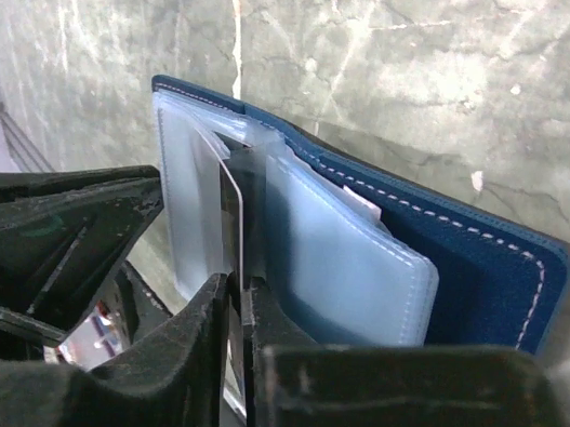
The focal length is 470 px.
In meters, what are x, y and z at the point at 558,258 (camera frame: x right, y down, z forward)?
(0.048, 0.008, 0.085)

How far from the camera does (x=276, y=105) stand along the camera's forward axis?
5.51 inches

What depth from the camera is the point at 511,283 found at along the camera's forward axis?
0.09 metres

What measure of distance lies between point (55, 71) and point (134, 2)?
162mm

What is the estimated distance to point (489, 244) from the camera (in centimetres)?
9.3

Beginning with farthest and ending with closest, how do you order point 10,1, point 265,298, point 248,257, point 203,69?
point 10,1 > point 203,69 > point 248,257 > point 265,298

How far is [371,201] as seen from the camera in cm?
11.1

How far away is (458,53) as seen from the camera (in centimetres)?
9.2

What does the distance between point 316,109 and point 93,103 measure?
194mm

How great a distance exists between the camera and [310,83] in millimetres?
125

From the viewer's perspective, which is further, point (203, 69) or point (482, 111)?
point (203, 69)

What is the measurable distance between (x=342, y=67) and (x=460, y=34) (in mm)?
31

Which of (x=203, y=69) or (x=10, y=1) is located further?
(x=10, y=1)

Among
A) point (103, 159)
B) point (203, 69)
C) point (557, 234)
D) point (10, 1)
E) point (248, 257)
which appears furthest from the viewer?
point (10, 1)

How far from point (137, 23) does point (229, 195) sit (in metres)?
0.10

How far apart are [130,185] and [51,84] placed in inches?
7.64

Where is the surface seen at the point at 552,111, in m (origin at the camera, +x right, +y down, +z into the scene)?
(0.045, -0.017, 0.082)

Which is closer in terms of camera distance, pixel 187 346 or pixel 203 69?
pixel 187 346

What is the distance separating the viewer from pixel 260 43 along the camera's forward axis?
136 millimetres

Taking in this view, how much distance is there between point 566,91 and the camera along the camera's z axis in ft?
0.26

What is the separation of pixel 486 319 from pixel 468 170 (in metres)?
0.03

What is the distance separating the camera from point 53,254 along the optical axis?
7.57 inches

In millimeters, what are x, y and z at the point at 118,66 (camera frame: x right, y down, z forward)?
(-82, -72, 227)
